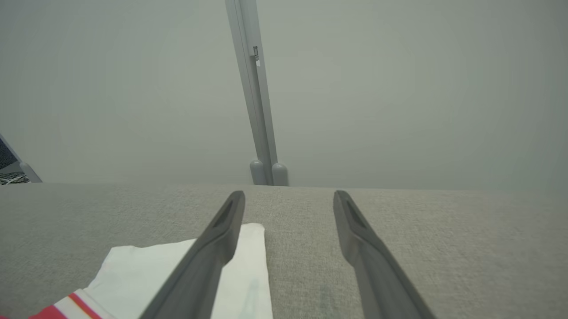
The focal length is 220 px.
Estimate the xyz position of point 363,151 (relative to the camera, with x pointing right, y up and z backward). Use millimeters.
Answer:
(180, 58, -491)

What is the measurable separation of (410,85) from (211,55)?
40.0 centimetres

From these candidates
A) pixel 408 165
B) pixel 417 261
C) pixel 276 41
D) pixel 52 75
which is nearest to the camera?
pixel 417 261

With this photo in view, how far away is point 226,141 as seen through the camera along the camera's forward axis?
58.1cm

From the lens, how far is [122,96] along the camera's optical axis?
1.862ft

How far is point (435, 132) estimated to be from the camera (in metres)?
0.43

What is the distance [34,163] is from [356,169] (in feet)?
3.90

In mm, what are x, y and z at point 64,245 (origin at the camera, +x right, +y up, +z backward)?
(-218, -68, -210)

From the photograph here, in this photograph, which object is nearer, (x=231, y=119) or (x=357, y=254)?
(x=357, y=254)

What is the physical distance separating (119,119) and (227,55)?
391 mm

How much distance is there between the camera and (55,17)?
1.574 feet

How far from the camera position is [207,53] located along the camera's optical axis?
0.46 m

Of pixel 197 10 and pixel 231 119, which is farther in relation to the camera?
pixel 231 119

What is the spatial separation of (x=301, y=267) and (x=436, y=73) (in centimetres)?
41.4

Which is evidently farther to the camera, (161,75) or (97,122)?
(97,122)

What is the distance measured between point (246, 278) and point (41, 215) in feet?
0.99

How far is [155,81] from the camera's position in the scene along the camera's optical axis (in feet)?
1.72

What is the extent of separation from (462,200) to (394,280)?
0.736 ft

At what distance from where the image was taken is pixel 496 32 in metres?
0.32

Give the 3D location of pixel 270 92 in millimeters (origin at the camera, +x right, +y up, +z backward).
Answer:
(-27, 180, -466)

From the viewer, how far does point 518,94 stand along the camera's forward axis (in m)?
0.36

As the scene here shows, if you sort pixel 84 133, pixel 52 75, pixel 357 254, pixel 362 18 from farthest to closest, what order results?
pixel 84 133 > pixel 52 75 > pixel 362 18 > pixel 357 254

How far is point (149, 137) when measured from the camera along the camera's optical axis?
62.7 centimetres
